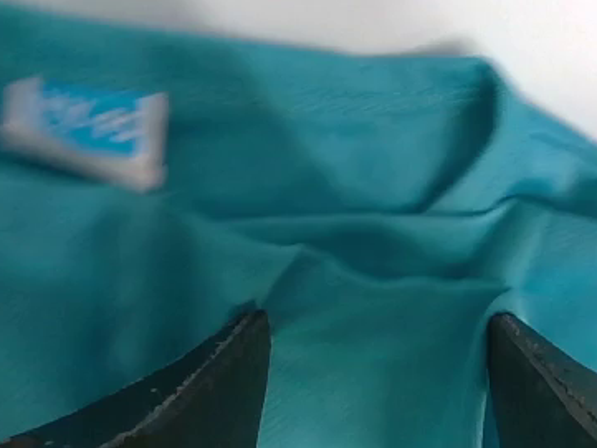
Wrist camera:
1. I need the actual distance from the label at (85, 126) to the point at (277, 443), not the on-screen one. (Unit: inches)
~3.3 inches.
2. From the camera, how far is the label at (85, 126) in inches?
~5.2 inches.
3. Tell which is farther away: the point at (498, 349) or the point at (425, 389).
The point at (425, 389).
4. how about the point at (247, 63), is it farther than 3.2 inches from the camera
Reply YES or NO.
YES.
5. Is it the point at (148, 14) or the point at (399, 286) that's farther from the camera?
The point at (399, 286).
